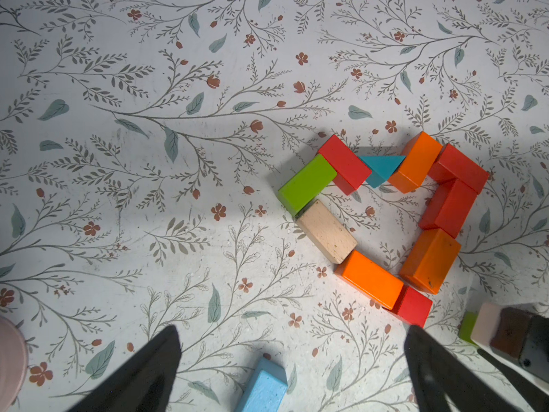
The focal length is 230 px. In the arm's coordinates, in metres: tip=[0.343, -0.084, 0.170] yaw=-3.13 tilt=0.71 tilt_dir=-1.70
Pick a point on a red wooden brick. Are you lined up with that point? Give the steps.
Red wooden brick: pixel (452, 166)
Where the gripper would land if lowered vertically: (274, 292)
Gap right in the image ≈ 0.200 m
Gap up in the image ≈ 0.127 m
Image right, in the arm's axes = (cos(yaw), sin(yaw)) = (cos(-3.13), sin(-3.13)) = (-1.000, -0.012)
Image up, in the arm's axes = (-sin(yaw), cos(yaw)) = (0.012, -1.000)
Move = gap right × image right + gap up × image up = 0.200 × (-1.000, -0.012) + 0.127 × (0.012, -1.000) = (-0.198, -0.129) m
New position = tip + move = (0.343, -0.084) + (-0.198, -0.129) = (0.145, -0.213) m
Distance to move = √((-0.198)² + (-0.129)²) = 0.236 m
Lined up (within 0.02 m)? 0.236 ≥ 0.02, so no
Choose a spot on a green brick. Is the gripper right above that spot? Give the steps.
Green brick: pixel (306, 185)
Where the gripper would land if lowered vertically: (274, 292)
Gap right in the image ≈ 0.031 m
Gap up in the image ≈ 0.102 m
Image right, in the arm's axes = (cos(yaw), sin(yaw)) = (cos(-3.13), sin(-3.13)) = (-1.000, -0.012)
Image up, in the arm's axes = (-sin(yaw), cos(yaw)) = (0.012, -1.000)
Move = gap right × image right + gap up × image up = 0.031 × (-1.000, -0.012) + 0.102 × (0.012, -1.000) = (-0.030, -0.102) m
New position = tip + move = (0.343, -0.084) + (-0.030, -0.102) = (0.313, -0.186) m
Distance to move = √((-0.030)² + (-0.102)²) = 0.106 m
Lined up (within 0.02 m)? 0.106 ≥ 0.02, so no
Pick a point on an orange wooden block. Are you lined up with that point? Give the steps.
Orange wooden block: pixel (358, 271)
Where the gripper would land if lowered vertically: (274, 292)
Gap right in the image ≈ 0.082 m
Gap up in the image ≈ 0.020 m
Image right, in the arm's axes = (cos(yaw), sin(yaw)) = (cos(-3.13), sin(-3.13)) = (-1.000, -0.012)
Image up, in the arm's axes = (-sin(yaw), cos(yaw)) = (0.012, -1.000)
Move = gap right × image right + gap up × image up = 0.082 × (-1.000, -0.012) + 0.020 × (0.012, -1.000) = (-0.082, -0.021) m
New position = tip + move = (0.343, -0.084) + (-0.082, -0.021) = (0.261, -0.105) m
Distance to move = √((-0.082)² + (-0.021)²) = 0.085 m
Lined up (within 0.02 m)? 0.085 ≥ 0.02, so no
